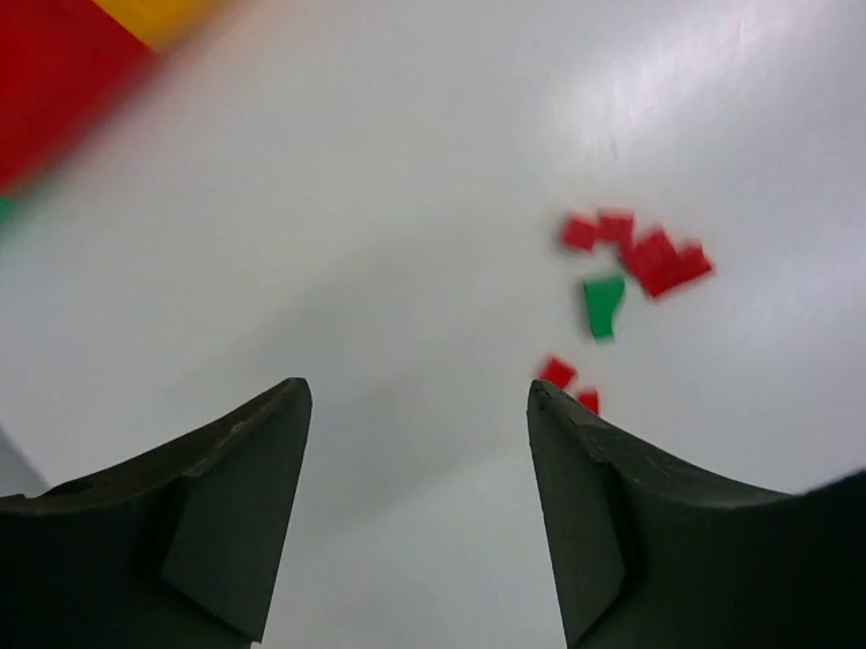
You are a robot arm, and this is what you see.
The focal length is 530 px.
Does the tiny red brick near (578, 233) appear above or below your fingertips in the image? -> above
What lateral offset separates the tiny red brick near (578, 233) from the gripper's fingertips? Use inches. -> 3.0in to the right
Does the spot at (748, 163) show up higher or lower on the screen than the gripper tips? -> higher
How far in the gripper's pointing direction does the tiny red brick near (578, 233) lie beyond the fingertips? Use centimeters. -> ~12.4cm
